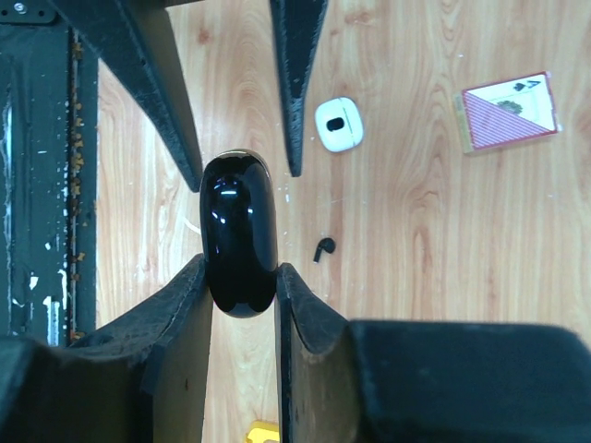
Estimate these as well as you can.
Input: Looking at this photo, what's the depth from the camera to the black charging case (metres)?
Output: 0.12 meters
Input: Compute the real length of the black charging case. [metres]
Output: 0.05 meters
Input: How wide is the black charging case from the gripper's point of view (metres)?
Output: 0.02 meters
